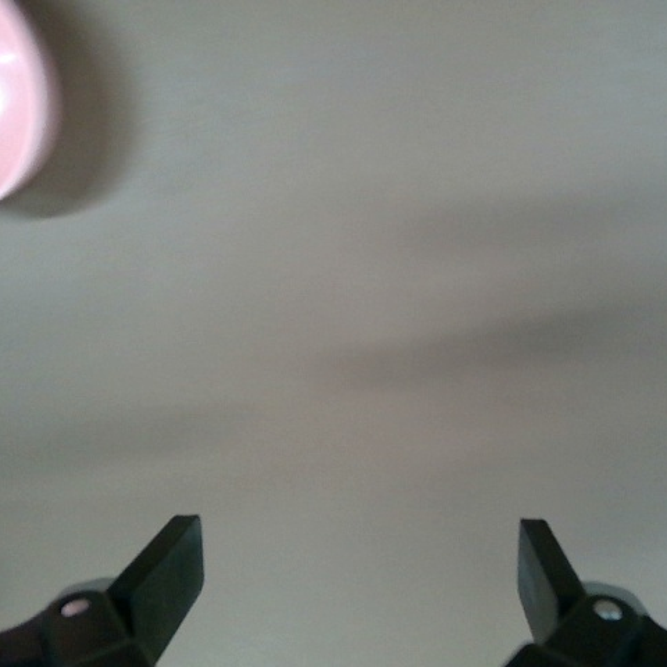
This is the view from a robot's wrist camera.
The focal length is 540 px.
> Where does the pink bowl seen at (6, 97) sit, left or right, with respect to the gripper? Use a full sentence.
To line up with the pink bowl seen at (6, 97), the gripper must shift left.
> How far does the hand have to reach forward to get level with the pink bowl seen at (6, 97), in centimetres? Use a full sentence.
Ignoring sideways offset, the pink bowl seen at (6, 97) is ahead of the fingertips along the gripper's pointing direction by 16.8 centimetres.
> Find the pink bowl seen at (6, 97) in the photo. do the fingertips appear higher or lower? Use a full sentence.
In the photo, the fingertips appear lower than the pink bowl seen at (6, 97).
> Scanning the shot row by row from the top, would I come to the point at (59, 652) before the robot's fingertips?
No.
